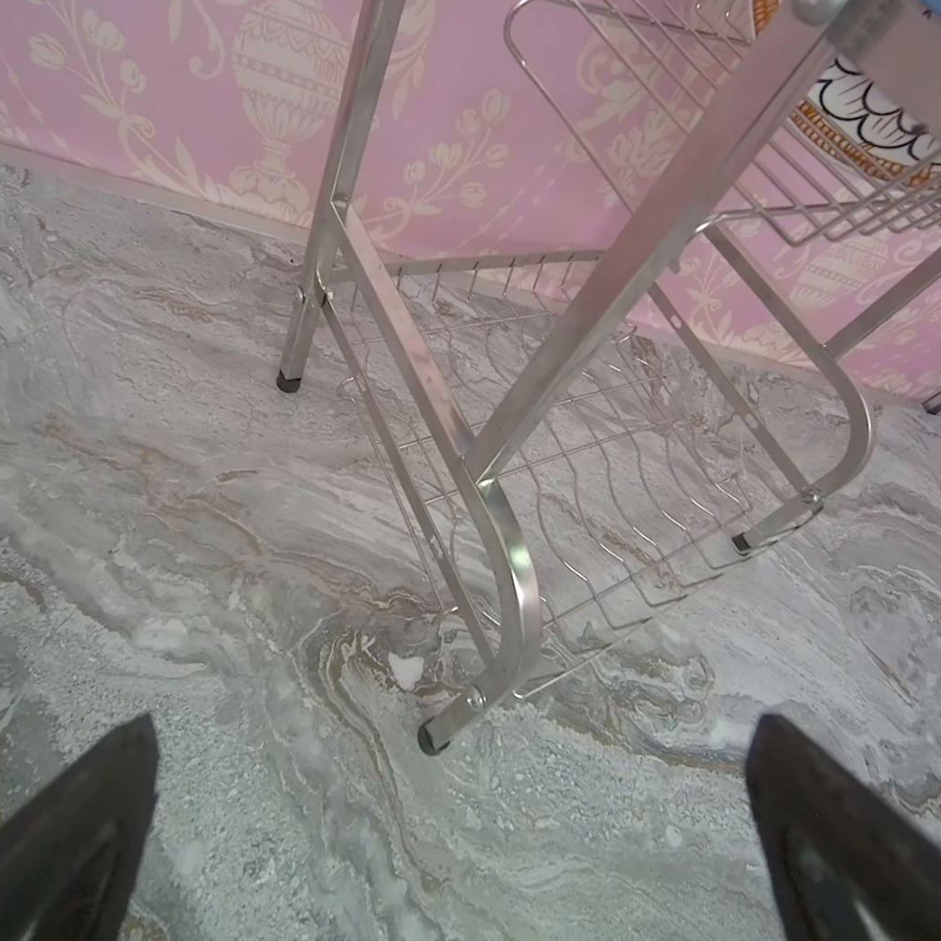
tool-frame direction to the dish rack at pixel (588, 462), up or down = down
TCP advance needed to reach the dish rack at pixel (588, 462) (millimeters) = 357
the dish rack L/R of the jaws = right
